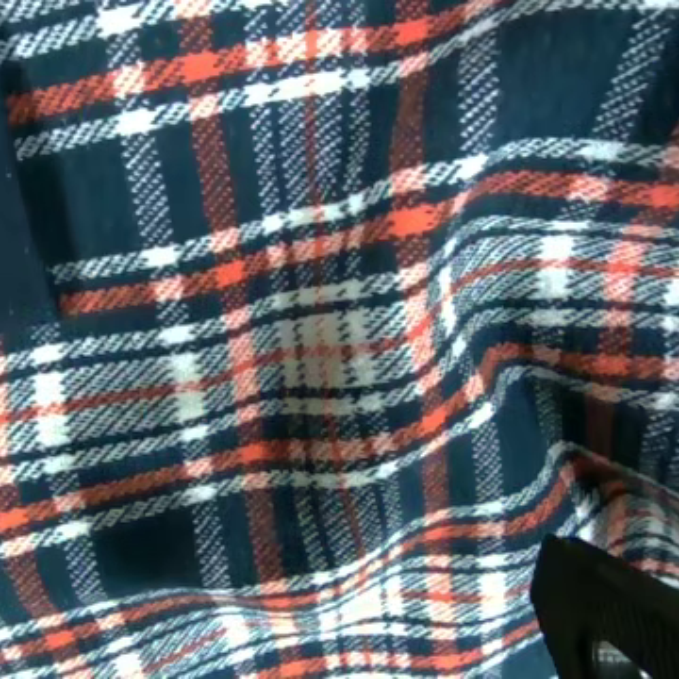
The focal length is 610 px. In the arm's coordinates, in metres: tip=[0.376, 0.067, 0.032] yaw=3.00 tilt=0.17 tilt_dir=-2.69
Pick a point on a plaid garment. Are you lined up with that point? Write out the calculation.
Plaid garment: pixel (451, 238)
Where the gripper would land: (231, 446)
Gap right in the picture ≈ 0.041 m
Gap up in the picture ≈ 0.043 m
Picture right, in the arm's axes = (cos(yaw), sin(yaw)) = (cos(3.00), sin(3.00)) = (-0.990, 0.141)
Picture up, in the arm's axes = (-sin(yaw), cos(yaw)) = (-0.141, -0.990)
Move = gap right × picture right + gap up × picture up = 0.041 × (-0.990, 0.141) + 0.043 × (-0.141, -0.990) = (-0.047, -0.037) m
Goal = tip + move = (0.376, 0.067) + (-0.047, -0.037) = (0.329, 0.030) m
Length of the move = √((-0.047)² + (-0.037)²) = 0.060 m
Lined up (within 0.02 m)? 0.060 ≥ 0.02, so no
